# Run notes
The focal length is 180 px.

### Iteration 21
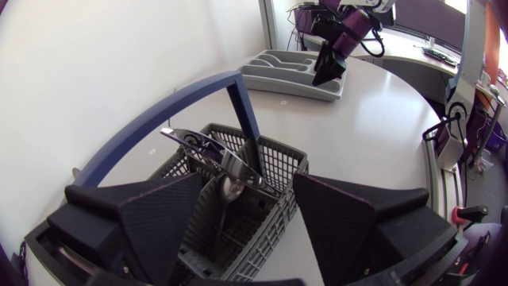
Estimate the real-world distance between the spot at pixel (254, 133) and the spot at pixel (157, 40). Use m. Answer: 0.655 m

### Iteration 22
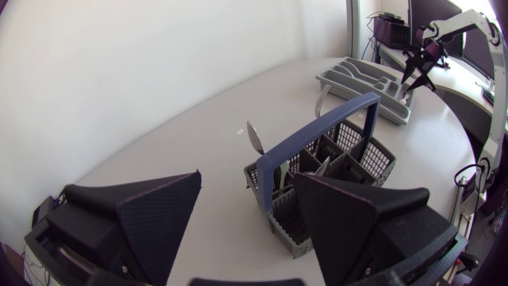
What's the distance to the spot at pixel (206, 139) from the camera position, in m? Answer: 0.531 m
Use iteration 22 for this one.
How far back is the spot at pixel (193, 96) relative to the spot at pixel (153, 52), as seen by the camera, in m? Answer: 0.172 m
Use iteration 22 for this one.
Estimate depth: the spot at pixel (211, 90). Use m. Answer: 0.724 m
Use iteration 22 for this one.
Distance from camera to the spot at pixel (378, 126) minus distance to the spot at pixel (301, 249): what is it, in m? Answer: 0.232 m
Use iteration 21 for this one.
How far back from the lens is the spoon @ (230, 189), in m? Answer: 0.180 m
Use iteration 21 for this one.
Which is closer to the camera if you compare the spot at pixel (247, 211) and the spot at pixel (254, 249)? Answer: the spot at pixel (254, 249)
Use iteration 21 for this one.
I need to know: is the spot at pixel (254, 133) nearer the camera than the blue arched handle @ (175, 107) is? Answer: no
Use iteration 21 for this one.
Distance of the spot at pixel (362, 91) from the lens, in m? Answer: 0.467 m
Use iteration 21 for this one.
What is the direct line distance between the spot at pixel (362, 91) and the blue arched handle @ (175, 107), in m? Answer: 0.548 m
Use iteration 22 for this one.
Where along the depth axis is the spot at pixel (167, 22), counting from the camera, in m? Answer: 0.497 m
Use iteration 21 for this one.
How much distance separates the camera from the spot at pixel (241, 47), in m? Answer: 1.038 m
